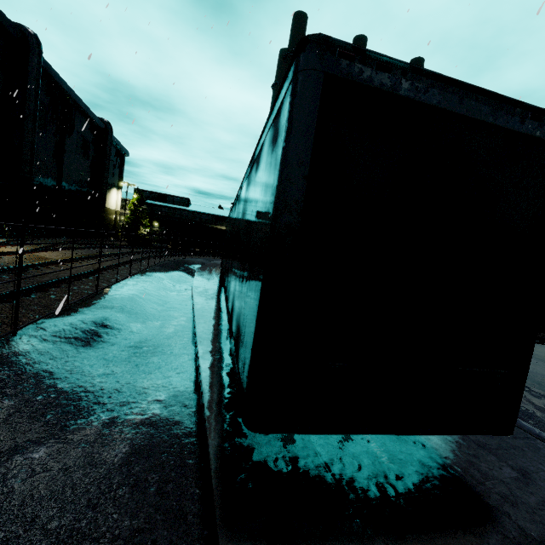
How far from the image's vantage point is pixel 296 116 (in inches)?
74.9

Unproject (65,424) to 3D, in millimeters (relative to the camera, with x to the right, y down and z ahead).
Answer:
(-2796, 2049, 3674)

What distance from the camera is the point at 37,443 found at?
3307mm

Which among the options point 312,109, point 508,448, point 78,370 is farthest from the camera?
point 78,370

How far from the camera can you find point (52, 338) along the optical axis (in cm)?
577

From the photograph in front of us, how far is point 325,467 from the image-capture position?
3.00m

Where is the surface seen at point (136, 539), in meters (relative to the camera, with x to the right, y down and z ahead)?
(-1.22, 2.40, 2.45)

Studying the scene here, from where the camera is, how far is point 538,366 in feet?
30.3

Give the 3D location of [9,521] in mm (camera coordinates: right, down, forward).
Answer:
(-2331, 2210, 2418)

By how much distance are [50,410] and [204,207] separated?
65216 millimetres

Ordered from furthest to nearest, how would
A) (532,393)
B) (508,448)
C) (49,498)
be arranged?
(532,393) > (508,448) > (49,498)

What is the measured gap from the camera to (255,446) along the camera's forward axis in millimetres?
3156

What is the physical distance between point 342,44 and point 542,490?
5.05 metres

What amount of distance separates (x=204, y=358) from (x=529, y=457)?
5.16 m

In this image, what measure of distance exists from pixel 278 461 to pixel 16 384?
424cm

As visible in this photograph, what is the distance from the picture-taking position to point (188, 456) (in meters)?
3.46

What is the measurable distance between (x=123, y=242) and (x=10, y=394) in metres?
40.9

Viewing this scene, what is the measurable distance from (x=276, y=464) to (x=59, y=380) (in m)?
4.06

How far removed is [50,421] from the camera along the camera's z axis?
3678 mm

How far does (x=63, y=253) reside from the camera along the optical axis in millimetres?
17438

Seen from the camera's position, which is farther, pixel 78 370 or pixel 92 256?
pixel 92 256

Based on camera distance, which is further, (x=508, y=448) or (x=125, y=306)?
(x=125, y=306)

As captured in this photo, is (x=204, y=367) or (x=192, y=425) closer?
(x=192, y=425)
